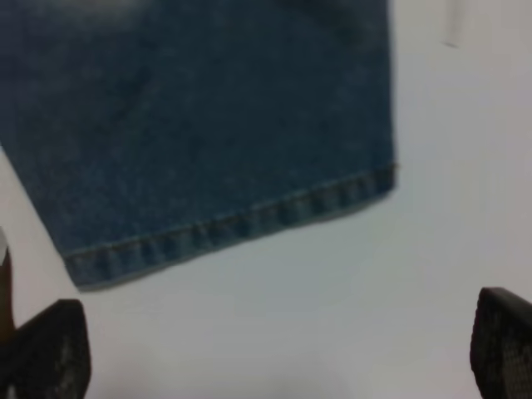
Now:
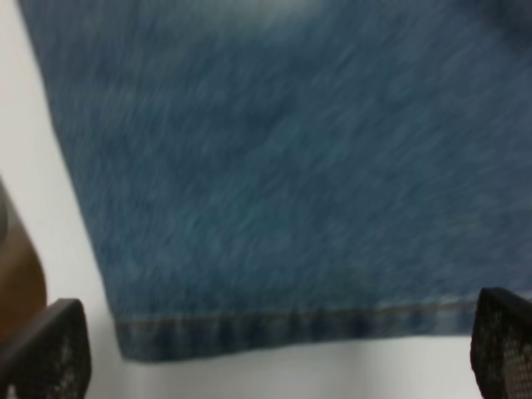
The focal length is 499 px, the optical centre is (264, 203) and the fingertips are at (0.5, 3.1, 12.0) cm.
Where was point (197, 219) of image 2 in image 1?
[104, 170]
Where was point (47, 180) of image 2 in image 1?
out of view
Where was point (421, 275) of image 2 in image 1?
[276, 179]
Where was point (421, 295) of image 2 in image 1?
[281, 194]
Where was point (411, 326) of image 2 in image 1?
[281, 219]
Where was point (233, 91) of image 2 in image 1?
[106, 68]
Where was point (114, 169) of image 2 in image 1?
[37, 142]
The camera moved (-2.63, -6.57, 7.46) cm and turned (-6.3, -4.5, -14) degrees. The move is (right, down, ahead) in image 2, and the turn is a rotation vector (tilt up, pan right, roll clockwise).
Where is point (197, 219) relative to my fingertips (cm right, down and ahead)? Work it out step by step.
Same point in image 1: (104, 170)
Lens distortion: small
Without the rotation = (104, 170) rotated by (6.3, 4.5, 14) degrees = (163, 83)
Parallax in y = 83 - 219 = -136 px
Pixels from centre = 83 - 203 = -120 px
Depth = (focal length × move down - pixels from centre × move ahead) / parallax = (499 × (-6.57) - (-120) × 7.46) / (-136) = (-3278.43 - (-895.2)) / (-136) = -2383.23 / (-136) = 17.5 cm
Right of the camera = (x - centre x) × depth / focal length = (197 - 264) × 17.5 / 499 = -2.3 cm
Down from the camera = (y - centre y) × depth / focal length = (219 - 203) × 17.5 / 499 = 0.6 cm
Offset = (right, down, depth) - fingertips = (-2.3, 0.6, 17.5) - (0.5, 3.1, 12.0) = (-2.8, -2.5, 5.5) cm
Between the fingers? no
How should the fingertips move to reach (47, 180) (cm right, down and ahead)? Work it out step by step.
Same point in image 1: out of view, so can't triangulate
Estimated depth ≈ 16.5 cm
Right of the camera = (x - centre x) × depth / focal length = (47 - 264) × 16.5 / 499 = -7.2 cm
Down from the camera = (y - centre y) × depth / focal length = (180 - 203) × 16.5 / 499 = -0.8 cm
Offset = (right, down, depth) - fingertips = (-7.2, -0.8, 16.5) - (0.5, 3.1, 12.0) = (-7.7, -3.9, 4.5) cm
Between the fingers? no
